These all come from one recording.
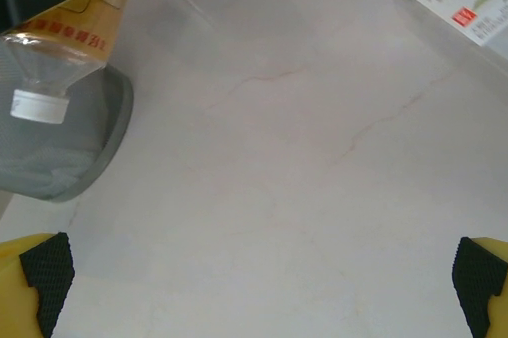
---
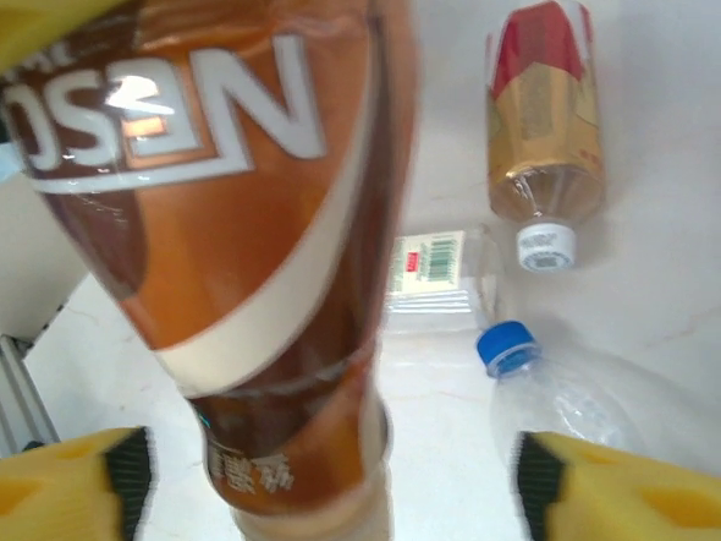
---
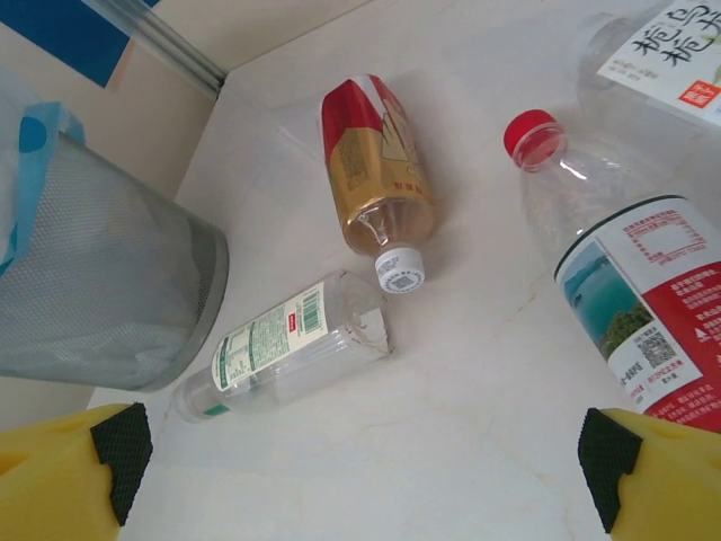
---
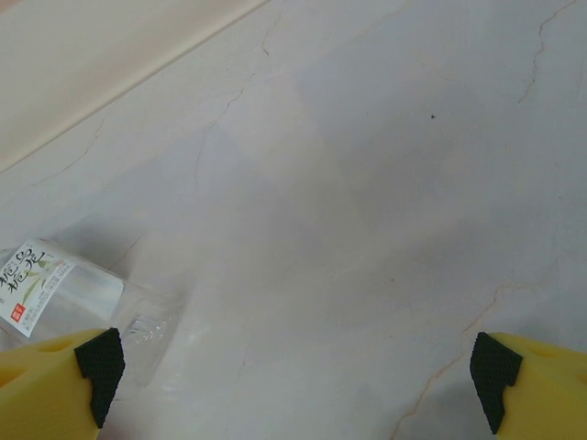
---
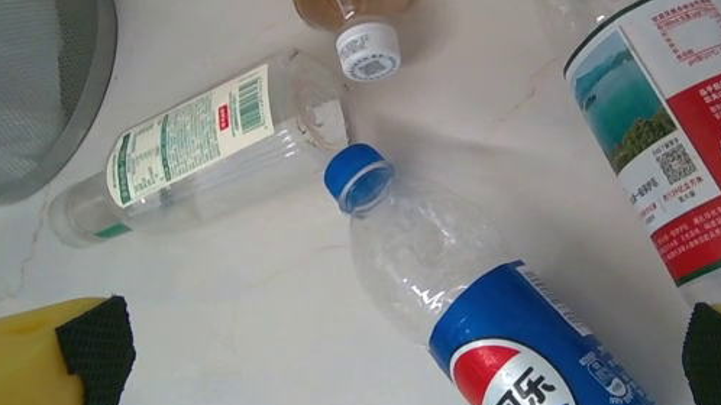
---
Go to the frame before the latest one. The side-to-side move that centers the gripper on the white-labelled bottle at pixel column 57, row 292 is 163 millimeters to the left.
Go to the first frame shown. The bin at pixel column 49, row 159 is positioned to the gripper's left.
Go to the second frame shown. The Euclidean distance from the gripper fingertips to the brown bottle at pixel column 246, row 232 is 55 millimeters.
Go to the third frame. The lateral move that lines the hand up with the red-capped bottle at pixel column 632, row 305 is 107 millimeters to the right.
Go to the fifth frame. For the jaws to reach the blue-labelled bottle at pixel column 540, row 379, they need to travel 43 millimeters to the right, 80 millimeters down and 56 millimeters forward.
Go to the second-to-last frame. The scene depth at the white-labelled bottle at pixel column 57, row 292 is 245 millimeters.
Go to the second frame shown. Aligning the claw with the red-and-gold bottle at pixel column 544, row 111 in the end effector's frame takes 123 millimeters to the right and 36 millimeters up.
